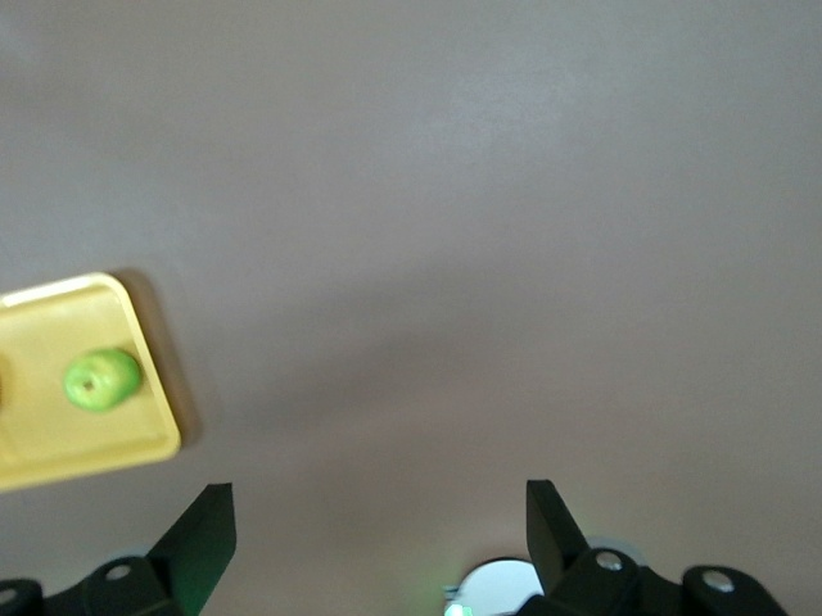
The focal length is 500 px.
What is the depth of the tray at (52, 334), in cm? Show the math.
Real size ≈ 27.0 cm
Edges: (55, 282), (93, 473)
Size in pixels = √((93 − 55)² + (473 − 282)²) = 195 px
Depth = focal length × real size / size in pixels = 500 × 27.0 / 195 = 69.2 cm
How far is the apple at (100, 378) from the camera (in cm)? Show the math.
Real size ≈ 7.5 cm
Edges: (84, 354), (118, 404)
Size in pixels = √((118 − 84)² + (404 − 354)²) = 60 px
Depth = focal length × real size / size in pixels = 500 × 7.5 / 60 = 62.5 cm
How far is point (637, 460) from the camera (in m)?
0.664
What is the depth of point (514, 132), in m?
0.573
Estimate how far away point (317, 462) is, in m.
0.694
